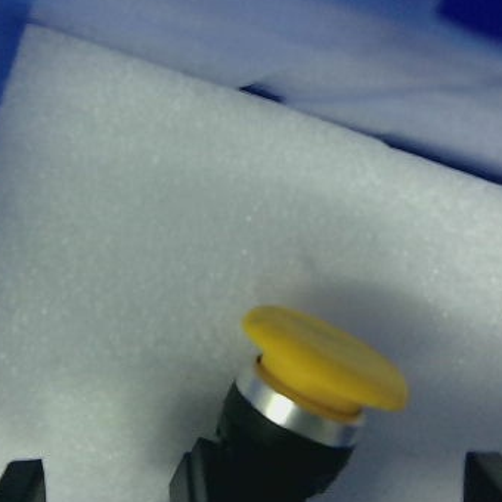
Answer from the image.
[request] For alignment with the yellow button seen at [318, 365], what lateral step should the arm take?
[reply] 12 mm right.
